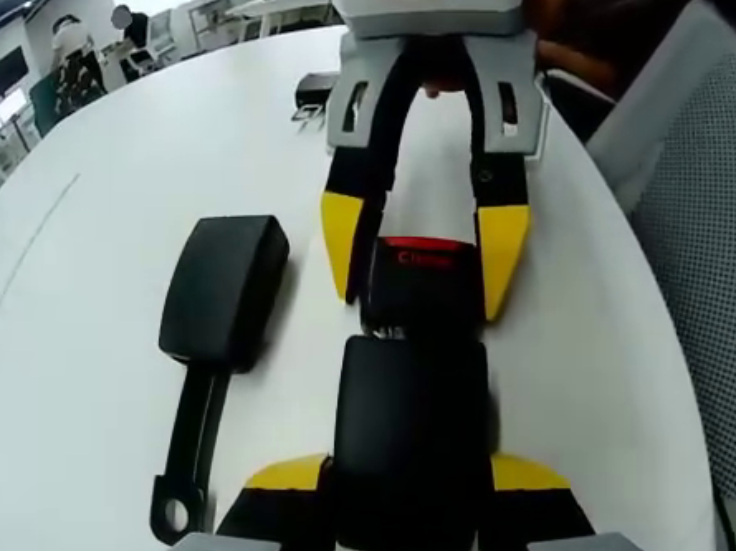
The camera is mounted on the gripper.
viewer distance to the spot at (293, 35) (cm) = 52.8
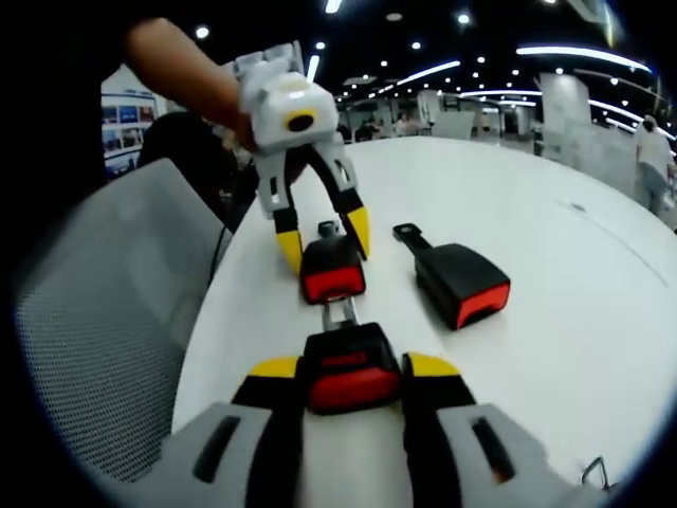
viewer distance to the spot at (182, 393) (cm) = 11.4
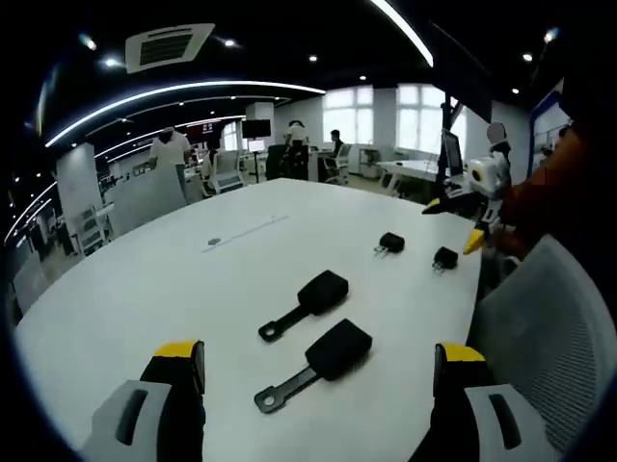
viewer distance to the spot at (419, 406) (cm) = 15.8
